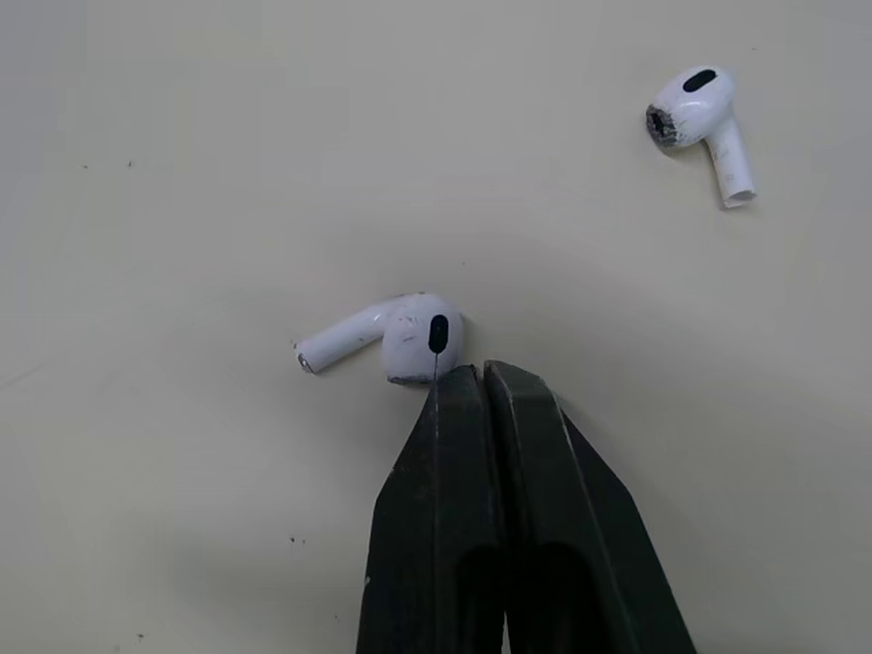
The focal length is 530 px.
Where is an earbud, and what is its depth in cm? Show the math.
Location: (418, 327)
Edges: (308, 338), (462, 338)
Apparent size = 462 - 308 = 154 px
Real size ~ 2.9 cm
Depth = focal length * real size / apparent size = 530 * 2.9 / 154 = 10.0 cm
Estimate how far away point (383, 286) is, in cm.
10.7
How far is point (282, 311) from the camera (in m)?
0.106
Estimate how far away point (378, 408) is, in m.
0.102
